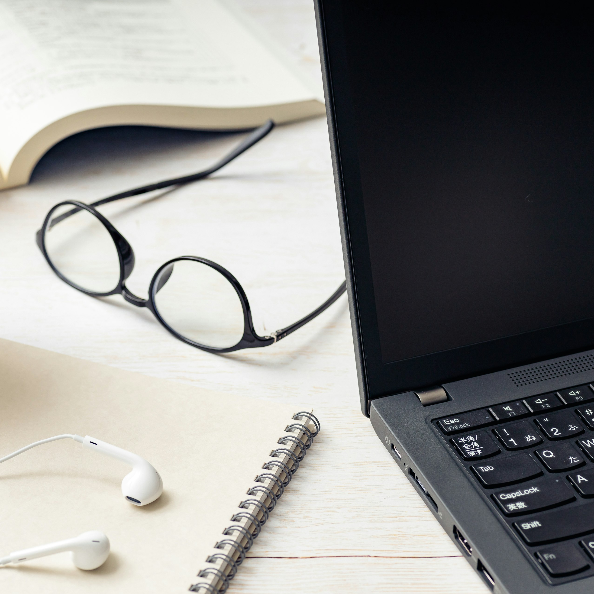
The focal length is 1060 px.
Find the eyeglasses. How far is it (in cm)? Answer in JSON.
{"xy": [172, 286], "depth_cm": 49.5}
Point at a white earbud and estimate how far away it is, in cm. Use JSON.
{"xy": [79, 546], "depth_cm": 36.9}
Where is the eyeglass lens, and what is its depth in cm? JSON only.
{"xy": [199, 304], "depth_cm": 49.5}
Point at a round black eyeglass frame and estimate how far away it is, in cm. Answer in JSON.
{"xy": [167, 266], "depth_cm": 49.1}
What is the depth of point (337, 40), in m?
0.38
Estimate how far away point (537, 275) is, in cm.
42.2
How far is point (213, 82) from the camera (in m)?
0.64
